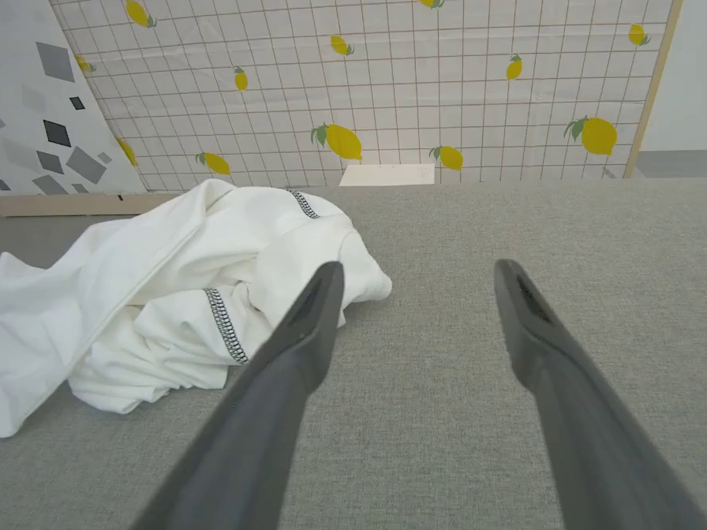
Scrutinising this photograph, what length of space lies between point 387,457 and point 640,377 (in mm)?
151

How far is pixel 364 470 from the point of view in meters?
0.20

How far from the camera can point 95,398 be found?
9.72 inches

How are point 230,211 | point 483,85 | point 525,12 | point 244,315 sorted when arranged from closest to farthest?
point 244,315 < point 230,211 < point 525,12 < point 483,85

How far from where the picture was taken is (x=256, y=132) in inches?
36.95

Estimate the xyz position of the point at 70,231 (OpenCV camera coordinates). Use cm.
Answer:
(-79.1, -9.7, 116.2)

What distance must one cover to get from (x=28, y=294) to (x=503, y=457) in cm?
29.3

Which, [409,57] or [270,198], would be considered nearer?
[270,198]

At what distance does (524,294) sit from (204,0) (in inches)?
36.41

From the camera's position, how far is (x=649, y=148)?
3.104 ft

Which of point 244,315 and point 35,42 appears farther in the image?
point 35,42

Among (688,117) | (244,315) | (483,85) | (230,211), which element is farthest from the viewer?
(688,117)

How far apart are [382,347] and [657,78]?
0.86 metres

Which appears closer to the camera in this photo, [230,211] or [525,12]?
[230,211]

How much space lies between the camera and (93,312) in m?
0.24

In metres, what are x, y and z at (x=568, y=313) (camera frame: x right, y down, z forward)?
(0.144, 0.033, 0.244)

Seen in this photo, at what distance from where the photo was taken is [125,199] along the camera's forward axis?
3.746 feet

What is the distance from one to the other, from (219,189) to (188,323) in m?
0.10

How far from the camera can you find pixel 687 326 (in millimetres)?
220

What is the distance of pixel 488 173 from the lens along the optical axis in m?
0.90

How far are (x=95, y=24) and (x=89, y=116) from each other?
22.7 centimetres

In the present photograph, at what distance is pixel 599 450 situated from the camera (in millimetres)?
58

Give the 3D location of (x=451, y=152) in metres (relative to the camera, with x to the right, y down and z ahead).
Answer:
(0.231, -0.269, 0.882)
